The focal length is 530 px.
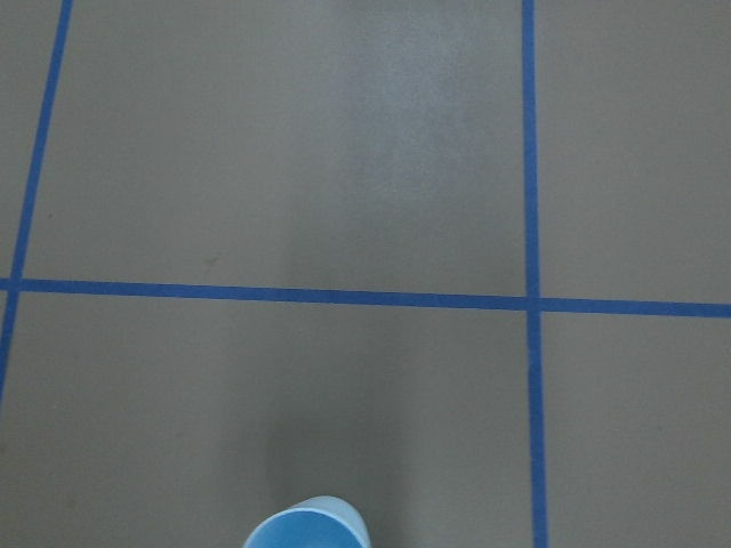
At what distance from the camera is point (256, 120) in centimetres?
43.3

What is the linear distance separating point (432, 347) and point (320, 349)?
0.08 metres

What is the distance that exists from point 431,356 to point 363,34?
0.27 m

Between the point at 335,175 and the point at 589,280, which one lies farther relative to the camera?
the point at 335,175

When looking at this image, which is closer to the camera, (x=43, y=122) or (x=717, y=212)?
(x=717, y=212)

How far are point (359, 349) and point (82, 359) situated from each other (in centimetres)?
21.2

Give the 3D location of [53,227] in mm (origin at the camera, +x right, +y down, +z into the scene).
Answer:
(-253, -36, 425)

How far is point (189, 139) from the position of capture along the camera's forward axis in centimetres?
43.4

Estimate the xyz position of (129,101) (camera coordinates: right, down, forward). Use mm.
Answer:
(-199, -145, 444)

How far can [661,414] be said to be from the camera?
1.215ft

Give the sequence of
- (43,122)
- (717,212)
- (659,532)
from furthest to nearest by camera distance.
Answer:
1. (43,122)
2. (717,212)
3. (659,532)

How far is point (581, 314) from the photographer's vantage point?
38.7cm

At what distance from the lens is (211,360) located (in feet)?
1.30

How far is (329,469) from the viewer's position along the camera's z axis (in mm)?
376

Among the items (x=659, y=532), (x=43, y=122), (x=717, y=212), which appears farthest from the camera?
(x=43, y=122)

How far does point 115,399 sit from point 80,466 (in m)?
0.05

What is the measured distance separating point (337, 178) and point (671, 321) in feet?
0.89

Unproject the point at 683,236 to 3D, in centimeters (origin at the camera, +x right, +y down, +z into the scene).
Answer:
(23.8, -2.6, 39.4)

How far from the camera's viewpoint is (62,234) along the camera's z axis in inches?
16.68

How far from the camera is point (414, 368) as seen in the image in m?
0.39

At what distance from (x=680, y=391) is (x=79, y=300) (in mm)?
453

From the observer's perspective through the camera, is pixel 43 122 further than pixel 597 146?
Yes

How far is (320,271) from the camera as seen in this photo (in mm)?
405
